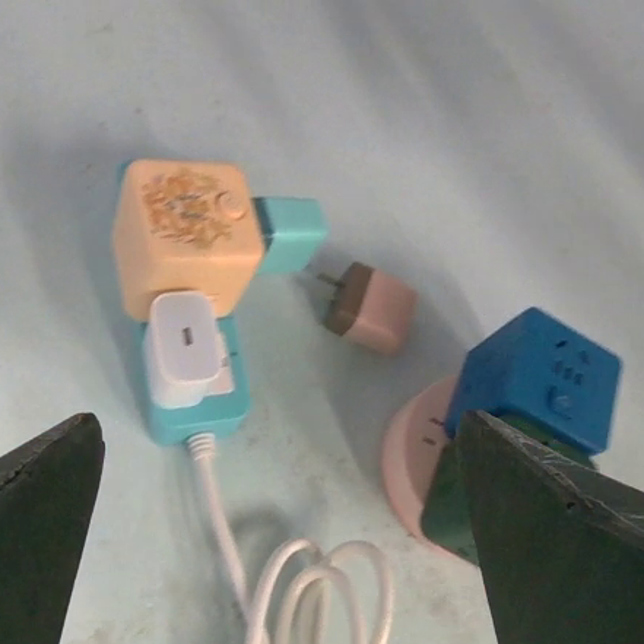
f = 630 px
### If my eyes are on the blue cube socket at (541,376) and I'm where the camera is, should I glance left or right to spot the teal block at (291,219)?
left

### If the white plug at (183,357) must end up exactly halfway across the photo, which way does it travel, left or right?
right

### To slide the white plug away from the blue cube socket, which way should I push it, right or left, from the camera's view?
left

